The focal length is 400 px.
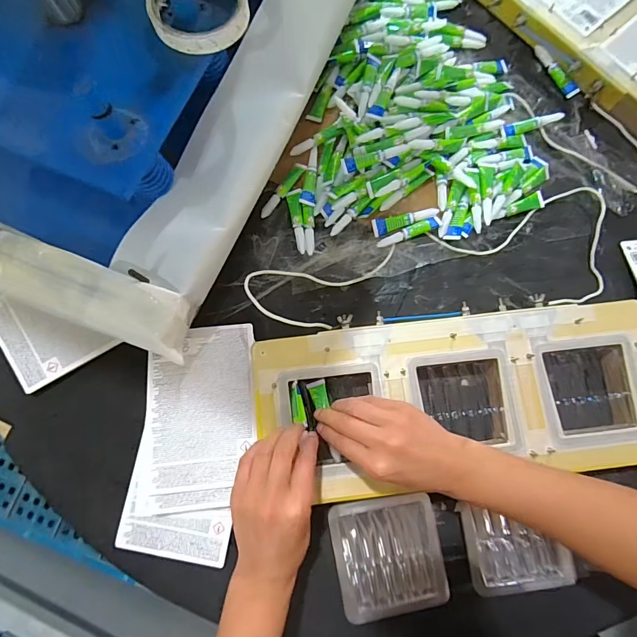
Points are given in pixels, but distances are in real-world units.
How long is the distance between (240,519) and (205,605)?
0.482ft

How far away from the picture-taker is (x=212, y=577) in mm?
410

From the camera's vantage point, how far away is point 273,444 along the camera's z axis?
343 millimetres

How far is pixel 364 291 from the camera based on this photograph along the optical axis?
471mm

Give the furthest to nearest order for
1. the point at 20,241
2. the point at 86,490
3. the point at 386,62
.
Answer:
1. the point at 386,62
2. the point at 86,490
3. the point at 20,241

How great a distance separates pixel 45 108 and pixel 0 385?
0.300 metres

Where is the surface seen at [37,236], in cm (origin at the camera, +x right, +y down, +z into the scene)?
(-27.3, -8.0, 38.7)

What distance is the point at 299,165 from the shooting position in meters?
0.483

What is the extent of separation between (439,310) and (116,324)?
0.350m

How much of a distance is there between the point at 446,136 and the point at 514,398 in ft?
1.050

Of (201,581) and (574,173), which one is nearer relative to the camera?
(201,581)

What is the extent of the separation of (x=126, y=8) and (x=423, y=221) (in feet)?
1.203

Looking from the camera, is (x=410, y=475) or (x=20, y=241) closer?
(x=410, y=475)

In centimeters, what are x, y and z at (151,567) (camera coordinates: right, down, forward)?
(-17.4, 25.8, 41.8)

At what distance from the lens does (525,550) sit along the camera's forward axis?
0.408 metres

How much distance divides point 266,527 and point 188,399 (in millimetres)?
165

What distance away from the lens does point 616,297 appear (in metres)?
0.462

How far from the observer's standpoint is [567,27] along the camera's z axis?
494 millimetres

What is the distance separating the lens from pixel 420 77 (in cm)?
50.9

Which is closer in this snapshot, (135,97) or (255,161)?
(135,97)

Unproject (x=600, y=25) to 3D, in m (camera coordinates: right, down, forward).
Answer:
(0.359, -0.373, 0.495)

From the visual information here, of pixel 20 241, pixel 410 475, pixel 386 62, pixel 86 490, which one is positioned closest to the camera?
pixel 410 475

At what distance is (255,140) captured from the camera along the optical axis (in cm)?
42.3
